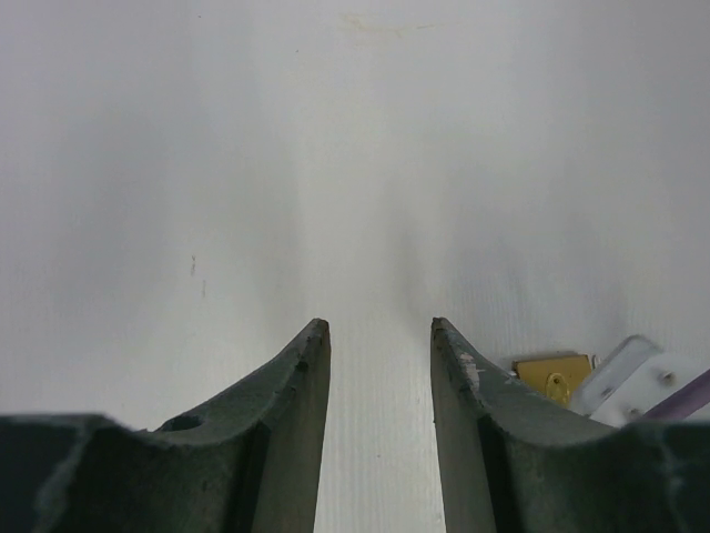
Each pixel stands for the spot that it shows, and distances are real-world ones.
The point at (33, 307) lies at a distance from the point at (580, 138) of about 0.372 metres.
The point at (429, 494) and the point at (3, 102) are 0.367 metres apart.
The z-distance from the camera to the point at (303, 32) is 0.315 metres.
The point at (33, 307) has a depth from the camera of 0.308 metres.
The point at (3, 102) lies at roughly 0.308 metres from the camera.
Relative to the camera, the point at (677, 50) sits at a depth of 0.323 metres.
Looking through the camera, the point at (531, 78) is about 0.319 metres away.
